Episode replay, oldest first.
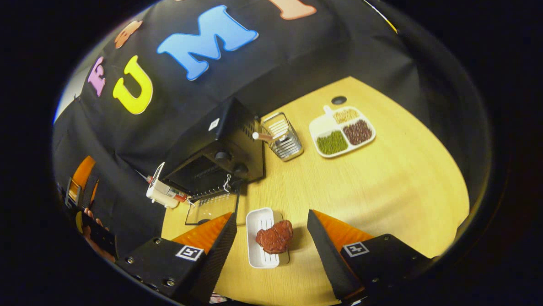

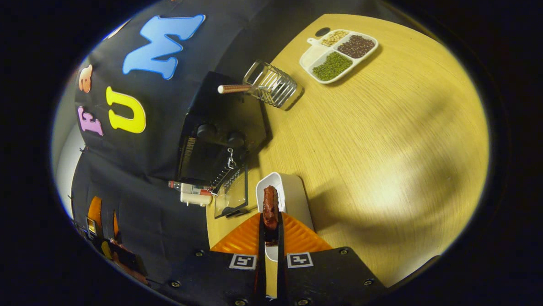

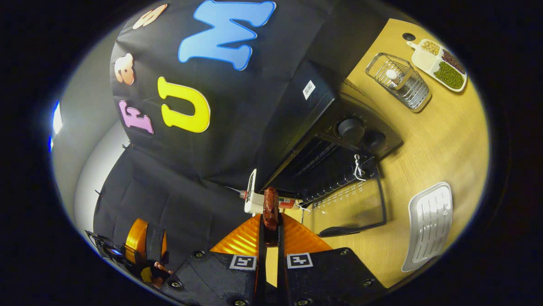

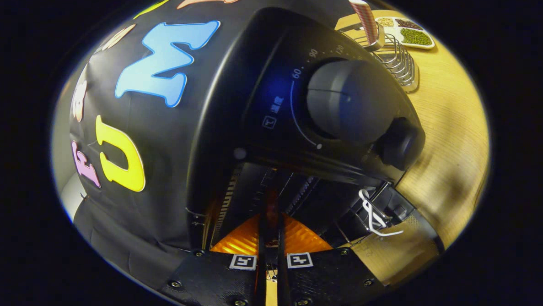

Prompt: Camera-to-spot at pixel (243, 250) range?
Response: 2.8 inches

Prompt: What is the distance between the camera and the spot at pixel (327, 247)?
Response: 2.9 inches

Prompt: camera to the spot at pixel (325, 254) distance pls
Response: 2.4 inches

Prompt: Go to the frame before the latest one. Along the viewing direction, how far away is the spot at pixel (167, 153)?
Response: 31.6 inches

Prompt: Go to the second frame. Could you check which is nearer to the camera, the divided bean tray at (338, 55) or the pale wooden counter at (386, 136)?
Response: The pale wooden counter

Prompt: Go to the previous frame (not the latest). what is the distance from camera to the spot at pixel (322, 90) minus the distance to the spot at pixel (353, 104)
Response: 1.1 inches

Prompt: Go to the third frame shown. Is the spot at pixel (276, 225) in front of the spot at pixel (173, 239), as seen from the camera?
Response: Yep

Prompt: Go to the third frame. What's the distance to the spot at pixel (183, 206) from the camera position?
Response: 37.6 inches

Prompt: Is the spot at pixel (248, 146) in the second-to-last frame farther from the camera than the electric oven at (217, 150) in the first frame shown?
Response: Yep

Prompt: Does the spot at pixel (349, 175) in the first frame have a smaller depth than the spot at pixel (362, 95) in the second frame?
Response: Nope

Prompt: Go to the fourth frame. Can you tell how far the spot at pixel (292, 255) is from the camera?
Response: 2.5 inches

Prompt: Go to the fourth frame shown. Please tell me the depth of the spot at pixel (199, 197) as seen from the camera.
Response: 2.4 inches

